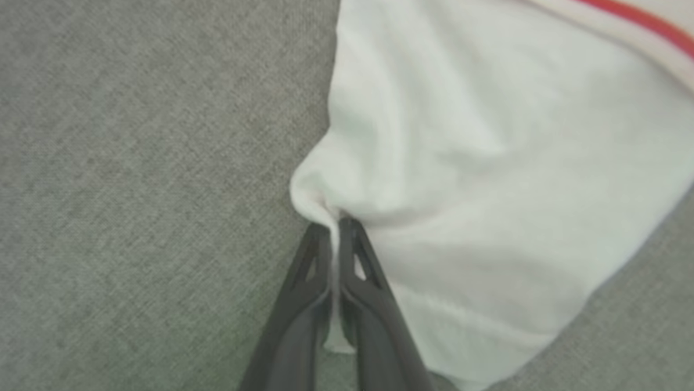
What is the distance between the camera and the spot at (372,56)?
Around 10.4cm.
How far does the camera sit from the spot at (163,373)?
Roughly 10.0cm.
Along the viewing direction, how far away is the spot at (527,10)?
10.7cm, roughly.
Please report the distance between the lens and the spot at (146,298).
Roughly 10.0cm from the viewpoint.
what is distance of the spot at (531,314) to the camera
I'd estimate 10.4cm.
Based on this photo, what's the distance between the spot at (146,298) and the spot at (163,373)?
I'd say 2.1cm.
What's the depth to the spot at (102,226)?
It's about 9.9cm away.
